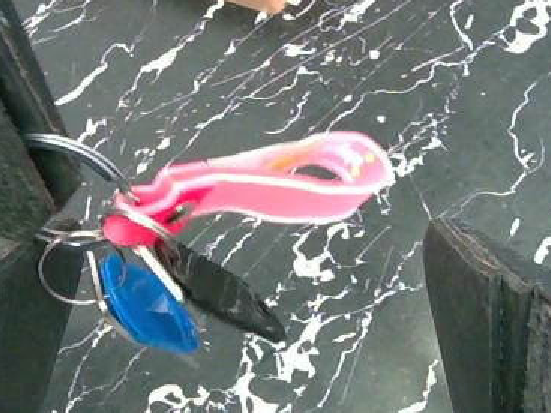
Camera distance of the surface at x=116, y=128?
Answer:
41.7cm.
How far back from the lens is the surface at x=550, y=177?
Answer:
32.8cm.
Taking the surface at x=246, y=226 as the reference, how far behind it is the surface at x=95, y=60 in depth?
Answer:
7.9cm.
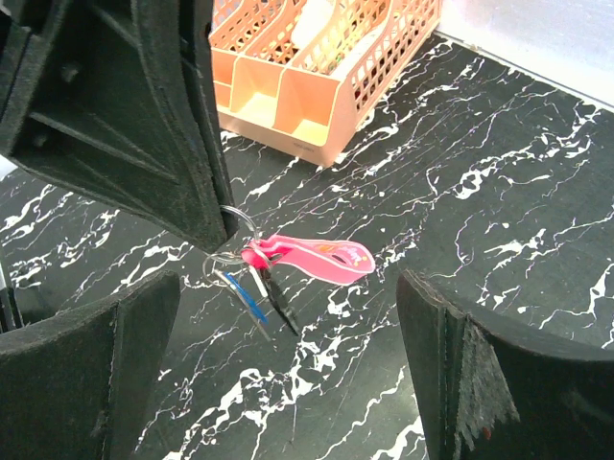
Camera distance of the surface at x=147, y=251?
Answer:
48.7cm.
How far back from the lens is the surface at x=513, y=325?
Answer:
8.8cm.
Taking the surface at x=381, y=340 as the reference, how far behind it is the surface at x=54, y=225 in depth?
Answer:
19.3cm.
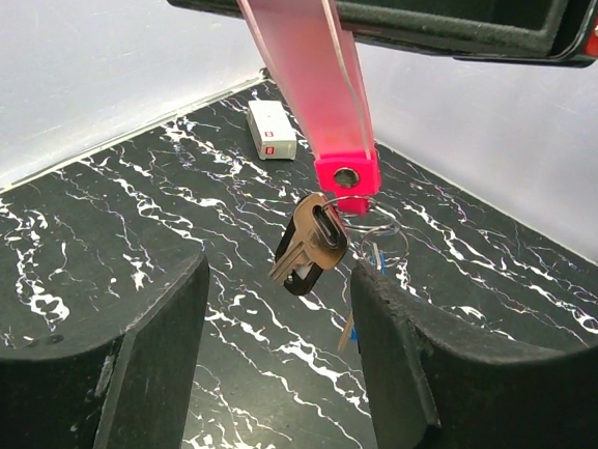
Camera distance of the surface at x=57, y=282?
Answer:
40.6cm.
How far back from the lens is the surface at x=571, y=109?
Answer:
55.4cm.
